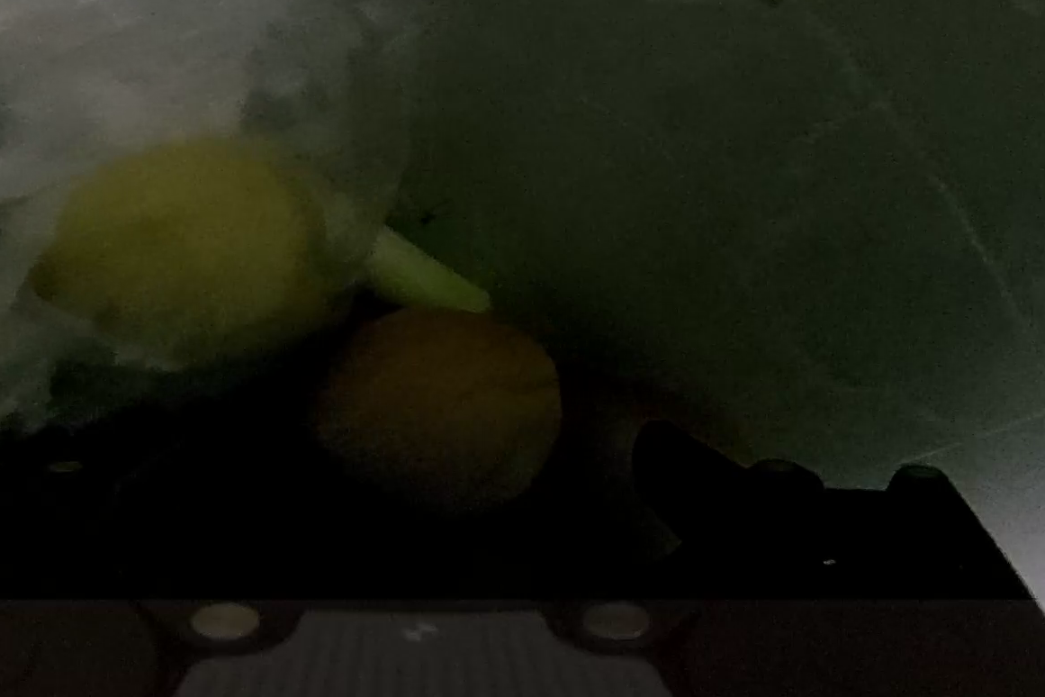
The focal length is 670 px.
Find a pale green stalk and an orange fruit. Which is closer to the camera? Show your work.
Pale green stalk: at (426, 273), depth ~ 19.1 cm
Orange fruit: at (444, 408), depth ~ 14.7 cm
Compare the depths: 14.7 < 19.1
Closer: orange fruit
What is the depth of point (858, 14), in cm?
10.6
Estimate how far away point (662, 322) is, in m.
0.189
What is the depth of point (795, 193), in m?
0.141
